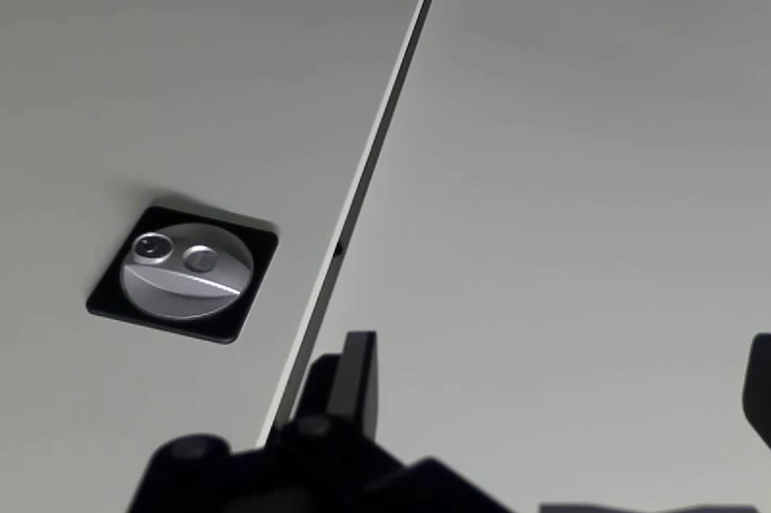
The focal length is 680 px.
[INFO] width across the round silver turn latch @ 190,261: 75 mm
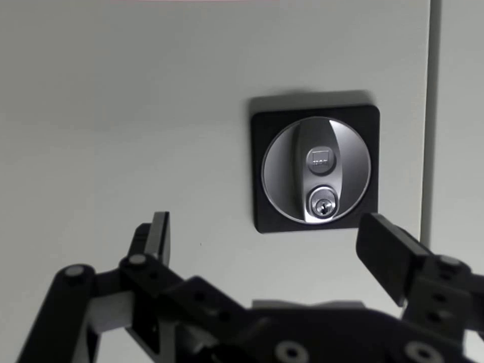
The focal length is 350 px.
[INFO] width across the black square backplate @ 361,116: 87 mm
